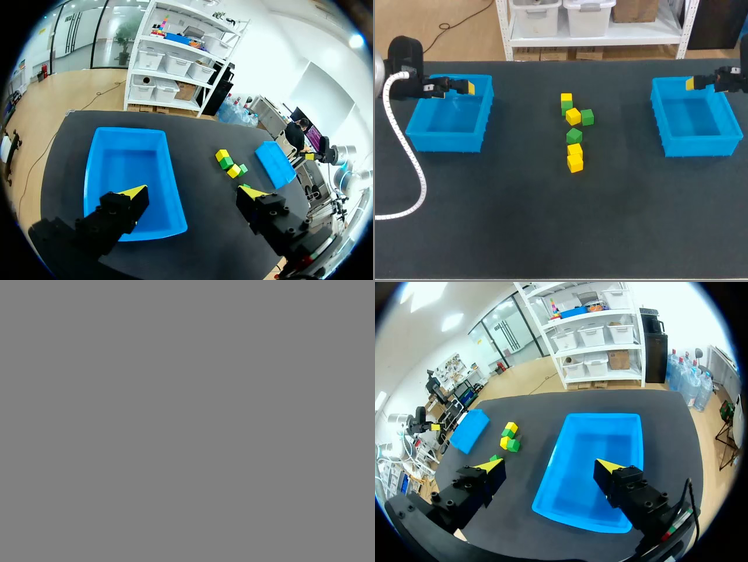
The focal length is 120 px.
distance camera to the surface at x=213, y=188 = 0.33 m
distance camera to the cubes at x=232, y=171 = 0.37 m
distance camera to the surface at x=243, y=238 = 0.24 m
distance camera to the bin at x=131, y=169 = 0.27 m
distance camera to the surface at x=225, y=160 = 0.38 m
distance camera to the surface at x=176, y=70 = 1.27 m
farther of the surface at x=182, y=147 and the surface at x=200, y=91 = the surface at x=200, y=91
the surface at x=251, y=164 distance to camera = 0.47 m
